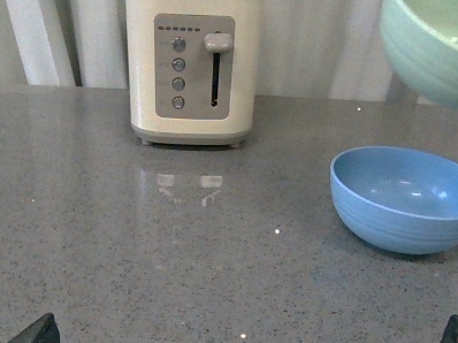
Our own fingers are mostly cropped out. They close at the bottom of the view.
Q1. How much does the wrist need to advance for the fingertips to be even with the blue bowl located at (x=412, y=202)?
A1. approximately 33.1 cm

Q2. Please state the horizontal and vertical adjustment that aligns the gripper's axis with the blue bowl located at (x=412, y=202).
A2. right: 19.9 cm; down: 12.9 cm

